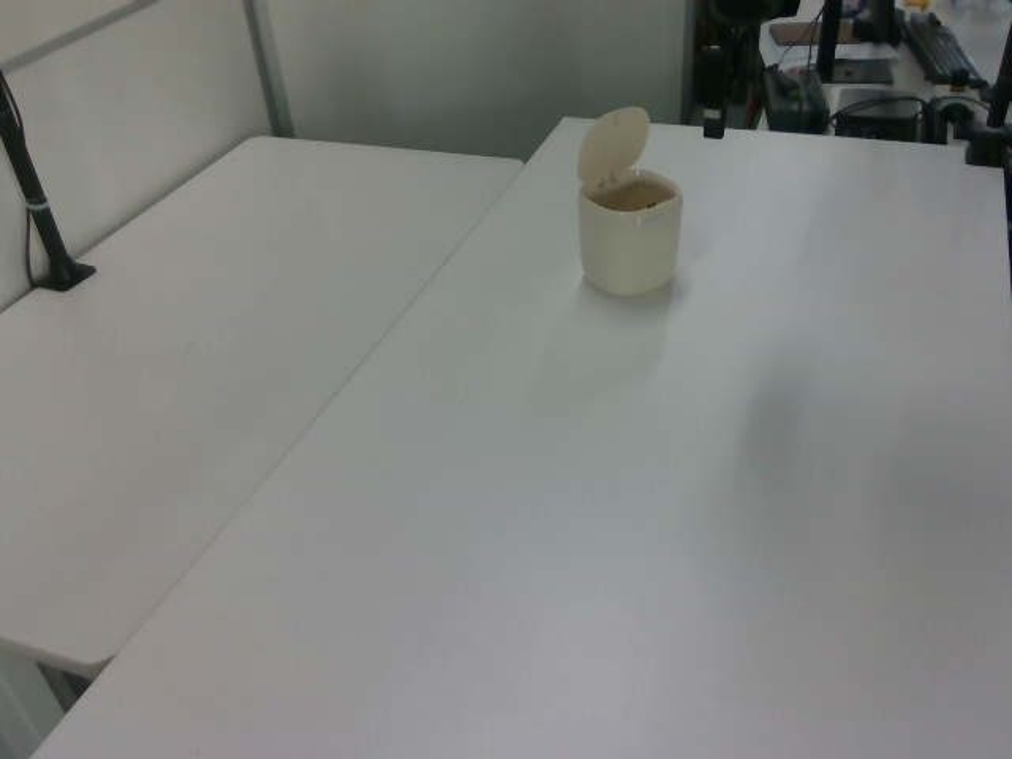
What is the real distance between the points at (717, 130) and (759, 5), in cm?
12.8
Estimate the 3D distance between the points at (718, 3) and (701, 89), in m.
0.08
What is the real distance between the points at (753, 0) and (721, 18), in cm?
3.4
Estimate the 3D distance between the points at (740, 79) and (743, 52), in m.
0.09
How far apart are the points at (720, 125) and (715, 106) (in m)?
0.04
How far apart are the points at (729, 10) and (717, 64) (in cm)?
5.3
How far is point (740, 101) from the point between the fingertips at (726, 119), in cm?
4.3
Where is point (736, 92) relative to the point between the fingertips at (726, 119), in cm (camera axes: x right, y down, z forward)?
1.6, -3.6, 2.1
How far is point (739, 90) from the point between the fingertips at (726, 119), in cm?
4.5
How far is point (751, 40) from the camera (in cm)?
101.0
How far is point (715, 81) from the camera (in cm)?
97.2
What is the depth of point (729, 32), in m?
0.97
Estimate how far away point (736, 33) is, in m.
0.98
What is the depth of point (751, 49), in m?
1.02
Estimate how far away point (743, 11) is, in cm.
95.6
